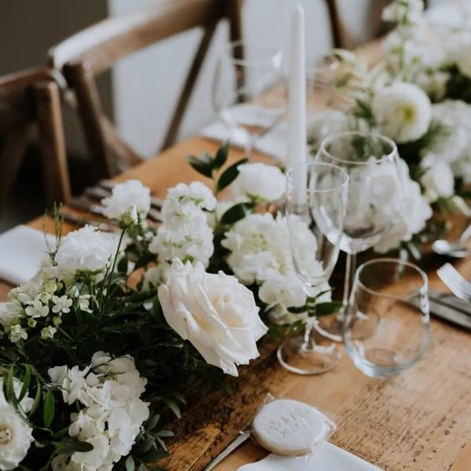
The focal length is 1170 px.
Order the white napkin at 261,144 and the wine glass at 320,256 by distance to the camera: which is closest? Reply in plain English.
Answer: The wine glass is closest.
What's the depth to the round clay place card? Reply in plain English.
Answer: Maybe 107.0 cm.
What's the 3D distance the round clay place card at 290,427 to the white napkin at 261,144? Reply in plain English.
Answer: 63.4 cm
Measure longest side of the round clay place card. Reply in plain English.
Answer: About 7.3 cm.
